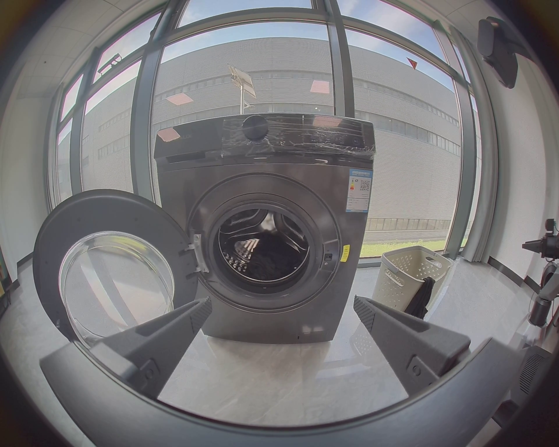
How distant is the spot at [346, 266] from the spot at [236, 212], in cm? 35.4 cm
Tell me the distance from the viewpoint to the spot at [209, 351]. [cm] 50.2 cm
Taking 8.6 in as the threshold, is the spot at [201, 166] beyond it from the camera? Yes
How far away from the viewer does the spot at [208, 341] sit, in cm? 54.8 cm
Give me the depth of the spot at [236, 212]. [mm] 384 mm
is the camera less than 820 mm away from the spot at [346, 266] Yes
